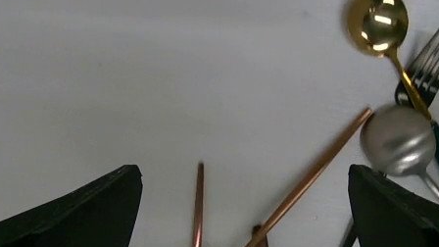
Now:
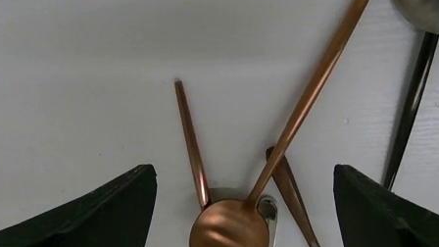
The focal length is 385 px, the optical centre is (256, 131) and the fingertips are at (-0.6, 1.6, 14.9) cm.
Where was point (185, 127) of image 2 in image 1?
[197, 198]
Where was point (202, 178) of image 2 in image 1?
[199, 238]
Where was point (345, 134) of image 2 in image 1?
[313, 227]
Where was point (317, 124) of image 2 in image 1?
[296, 216]
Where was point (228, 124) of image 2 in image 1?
[230, 203]
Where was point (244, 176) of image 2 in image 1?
out of view
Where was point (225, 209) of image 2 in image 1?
out of view
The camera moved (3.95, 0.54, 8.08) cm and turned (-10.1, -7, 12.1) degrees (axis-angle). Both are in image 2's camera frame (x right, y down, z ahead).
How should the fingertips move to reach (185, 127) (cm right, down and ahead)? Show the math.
Match in image 1: (197, 198)
Lens distortion: small
Without the rotation = (197, 198) rotated by (10.1, 7, -12.1) degrees = (253, 135)
Disparity in x = 253 − 185 = 68 px
Pixels from centre = 253 − 256 = -3 px
Depth = (focal length × move right − pixels from centre × move ahead) ÷ disparity = (385 × 3.95 − (-3) × 8.08) ÷ 68 = (1520.75 − (-24.24)) ÷ 68 = 1544.99 ÷ 68 = 22.7 cm
Right of the camera = (x − centre x) × depth ÷ focal length = (185 − 256) × 22.7 ÷ 385 = -4.2 cm
Down from the camera = (y − centre y) × depth ÷ focal length = (127 − 131) × 22.7 ÷ 385 = -0.2 cm
Offset = (right, down, depth) − fingertips = (-4.2, -0.2, 22.7) − (-0.6, 1.6, 14.9) = (-3.6, -1.8, 7.8) cm
Between the fingers? no
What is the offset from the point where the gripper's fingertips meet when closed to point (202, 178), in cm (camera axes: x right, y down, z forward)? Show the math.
Match in image 1: (199, 238)
Lens distortion: small
Without the rotation = (199, 238) rotated by (10.1, 7, -12.1) degrees = (263, 172)
Disparity in x = 263 − 202 = 61 px
Pixels from centre = 263 − 256 = 7 px
Depth = (focal length × move right − pixels from centre × move ahead) ÷ disparity = (385 × 3.95 − 7 × 8.08) ÷ 61 = (1520.75 − 56.56) ÷ 61 = 1464.19 ÷ 61 = 24.0 cm
Right of the camera = (x − centre x) × depth ÷ focal length = (202 − 256) × 24.0 ÷ 385 = -3.4 cm
Down from the camera = (y − centre y) × depth ÷ focal length = (178 − 131) × 24.0 ÷ 385 = 2.9 cm
Offset = (right, down, depth) − fingertips = (-3.4, 2.9, 24.0) − (-0.6, 1.6, 14.9) = (-2.8, 1.3, 9.1) cm
Between the fingers? no
